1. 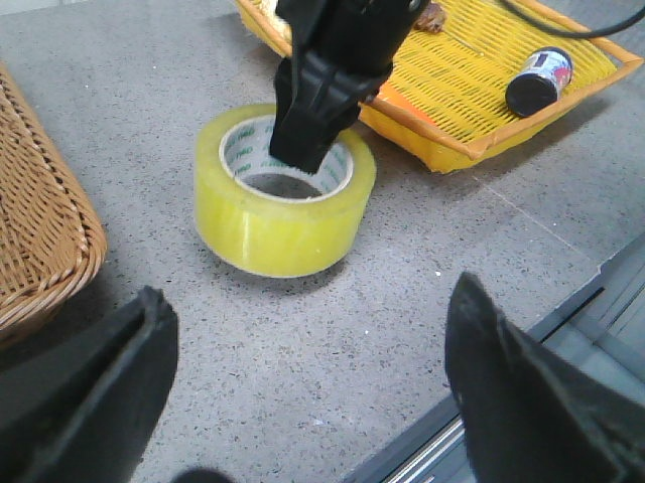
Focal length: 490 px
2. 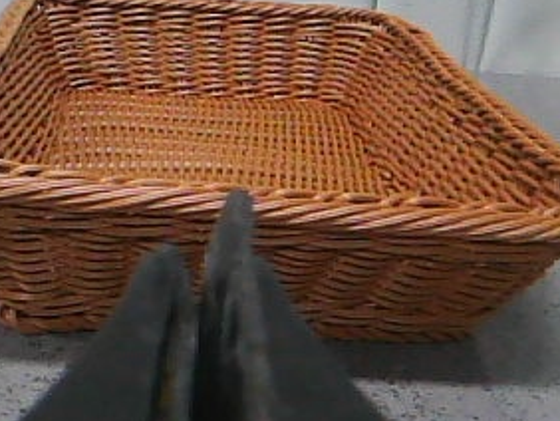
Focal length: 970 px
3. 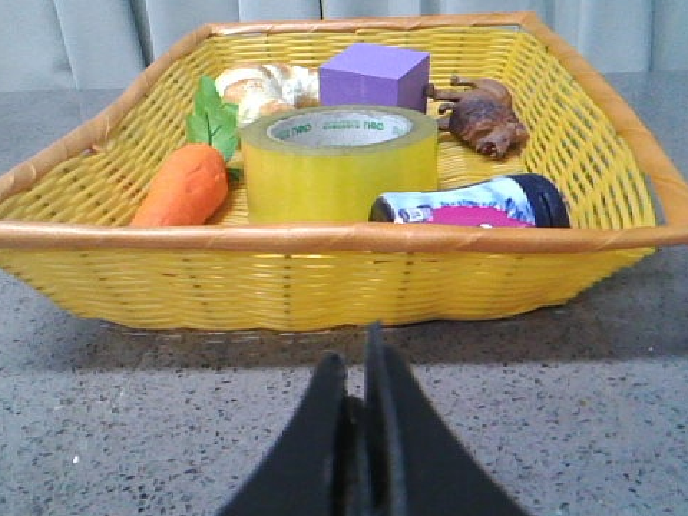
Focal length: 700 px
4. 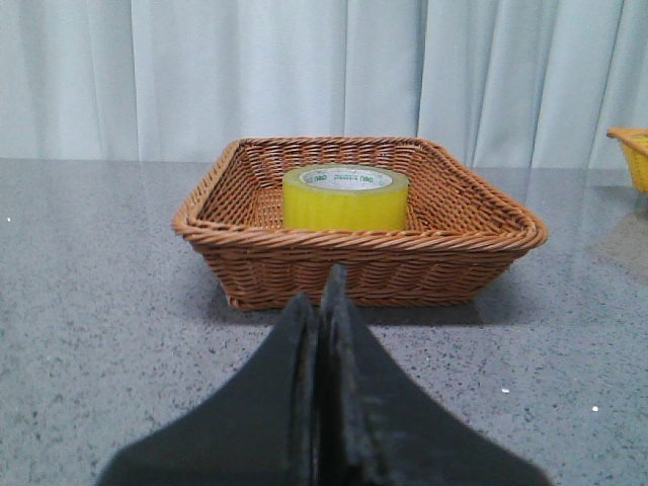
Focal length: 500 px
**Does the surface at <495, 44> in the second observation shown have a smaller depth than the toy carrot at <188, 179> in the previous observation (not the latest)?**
no

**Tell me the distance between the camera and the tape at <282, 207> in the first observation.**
27.1 cm

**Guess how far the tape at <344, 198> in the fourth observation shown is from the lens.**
38.7 cm

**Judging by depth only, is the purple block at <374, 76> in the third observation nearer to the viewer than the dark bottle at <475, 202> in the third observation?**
no

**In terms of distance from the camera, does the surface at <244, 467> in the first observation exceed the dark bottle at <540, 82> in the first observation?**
no

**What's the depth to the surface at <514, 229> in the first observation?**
39.0 cm

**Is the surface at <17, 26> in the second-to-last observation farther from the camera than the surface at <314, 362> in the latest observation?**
yes

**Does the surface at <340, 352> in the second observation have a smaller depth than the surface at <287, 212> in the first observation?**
no

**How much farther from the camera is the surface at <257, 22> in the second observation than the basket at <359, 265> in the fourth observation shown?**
29.9 cm

